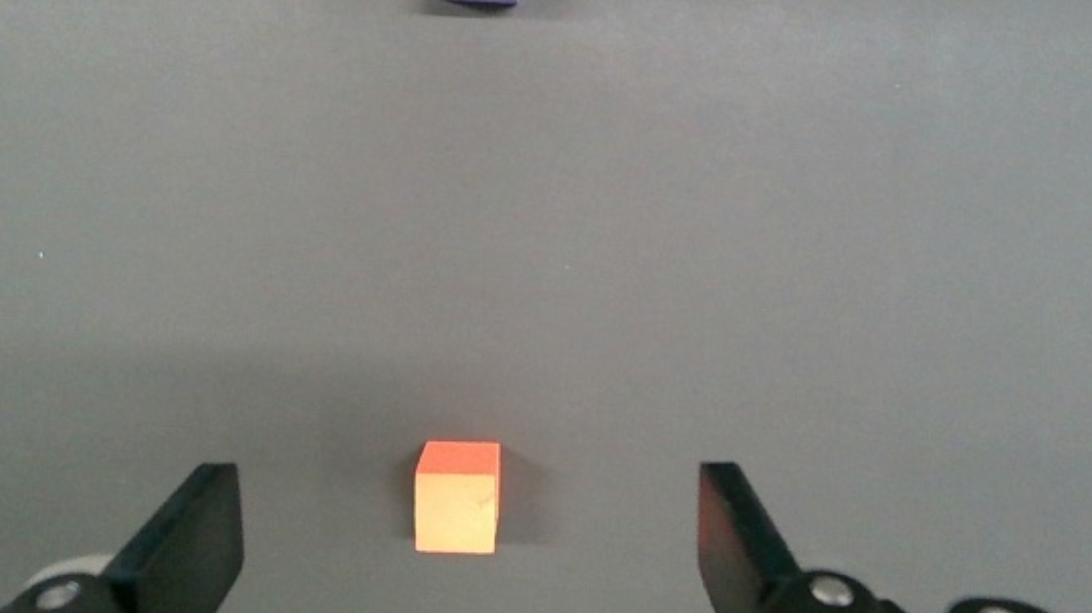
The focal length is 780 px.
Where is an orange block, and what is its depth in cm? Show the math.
Pixel: (457, 472)
Edges: (457, 442), (457, 551)
Apparent span = 551 − 442 = 109 px
Real span ≈ 8.1 cm
Distance from the camera = focal length × real span ÷ apparent span = 780 × 8.1 ÷ 109 = 58.0 cm
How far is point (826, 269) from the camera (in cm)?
60.6
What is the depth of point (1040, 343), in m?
0.604
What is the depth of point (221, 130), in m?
0.615
